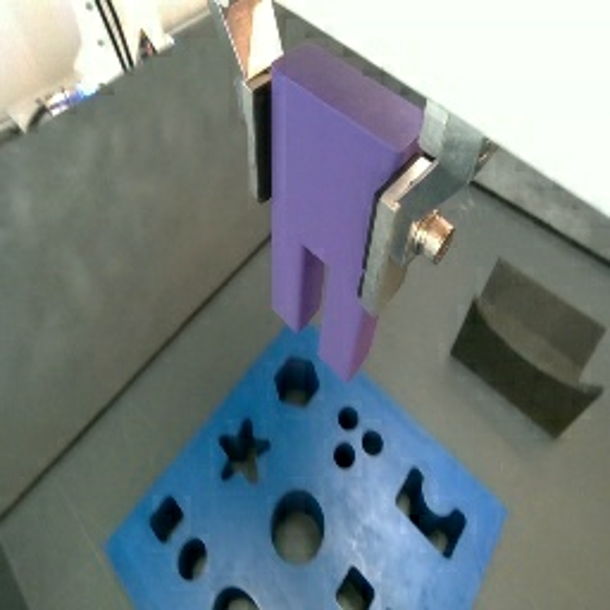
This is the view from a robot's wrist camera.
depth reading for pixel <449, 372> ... 41.4 cm
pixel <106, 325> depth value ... 39.2 cm
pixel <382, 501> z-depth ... 30.2 cm
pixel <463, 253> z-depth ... 49.7 cm
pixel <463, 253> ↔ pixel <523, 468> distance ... 21.8 cm
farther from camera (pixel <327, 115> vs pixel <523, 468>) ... pixel <523, 468>
